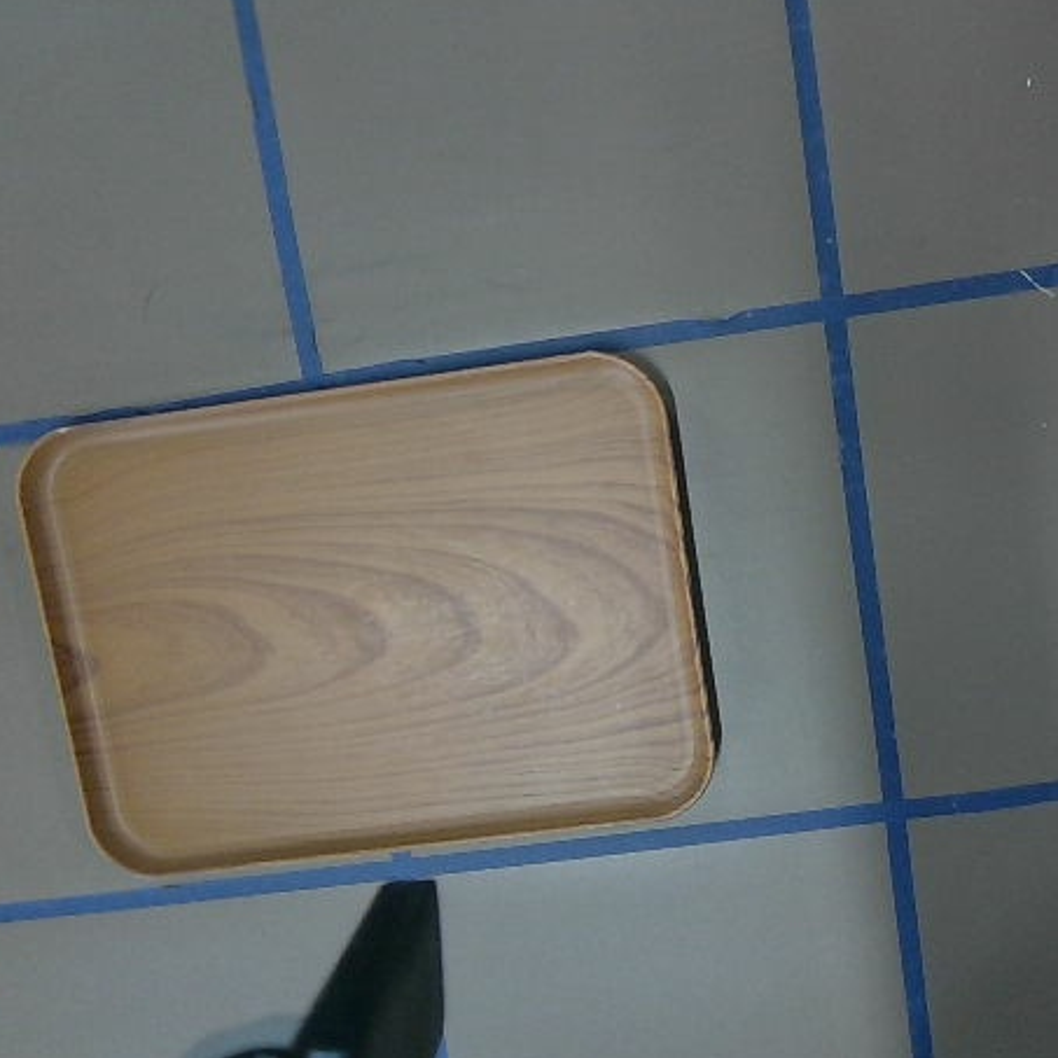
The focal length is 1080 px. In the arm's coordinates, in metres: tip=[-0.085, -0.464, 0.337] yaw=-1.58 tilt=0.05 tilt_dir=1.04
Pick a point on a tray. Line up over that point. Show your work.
Tray: at (358, 617)
Going straight down, the gripper lands at: (742, 570)
Gap right in the image ≈ -0.184 m
Gap up in the image ≈ -0.020 m
Image right, in the arm's axes = (cos(yaw), sin(yaw)) = (cos(-1.58), sin(-1.58)) = (-0.009, -1.000)
Image up, in the arm's axes = (-sin(yaw), cos(yaw)) = (1.000, -0.009)
Move = gap right × image right + gap up × image up = -0.184 × (-0.009, -1.000) + (-0.020) × (1.000, -0.009) = (-0.018, 0.184) m
Target = tip + move = (-0.085, -0.464) + (-0.018, 0.184) = (-0.103, -0.280) m
Length of the move = √((-0.018)² + 0.184²) = 0.185 m
Lined up before the move (within 0.02 m)? 0.185 ≥ 0.02, so no
